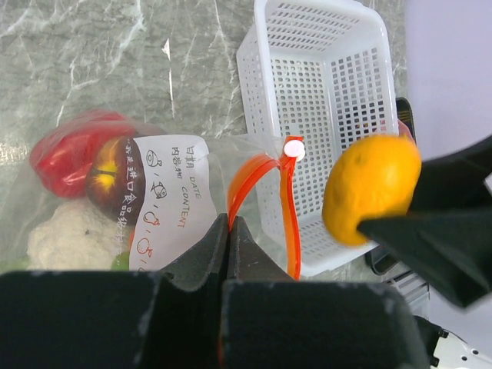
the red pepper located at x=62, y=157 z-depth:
26.4 centimeters
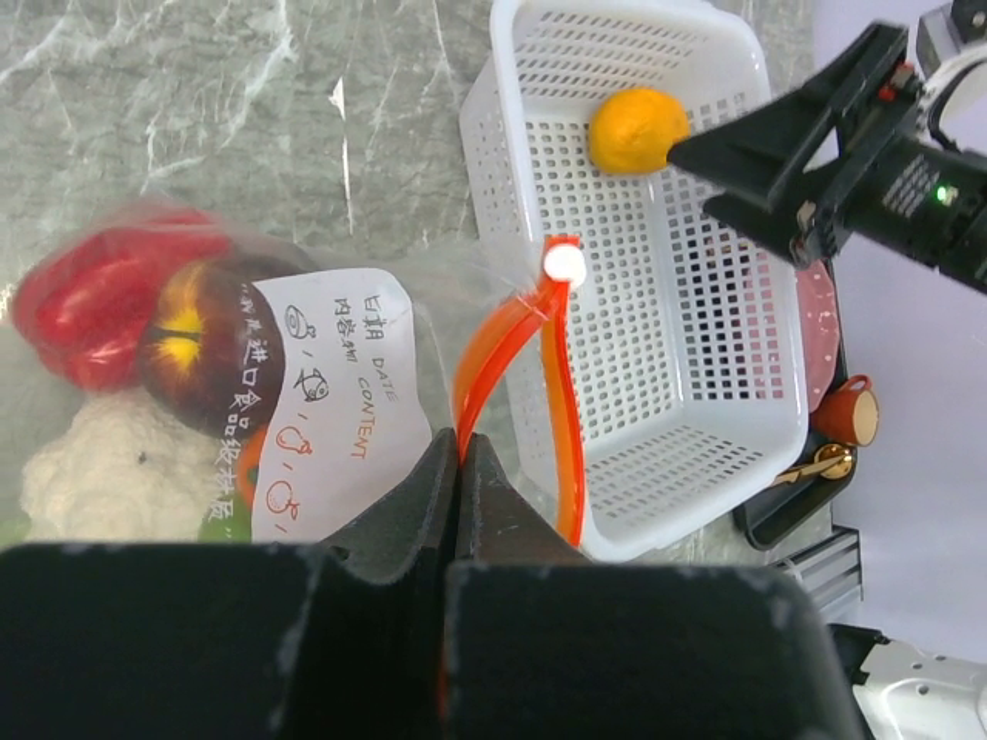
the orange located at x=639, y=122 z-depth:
44.8 centimeters
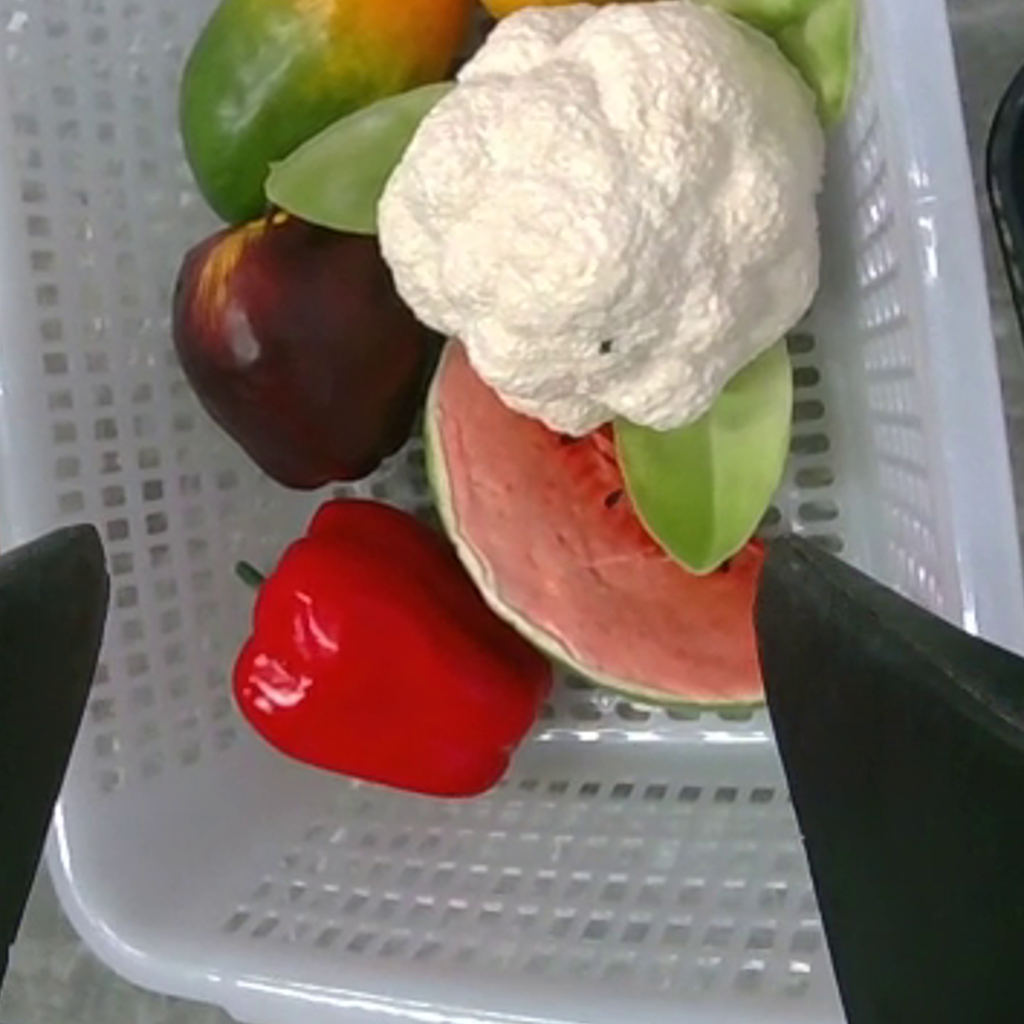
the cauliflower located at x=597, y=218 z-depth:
25.4 centimeters
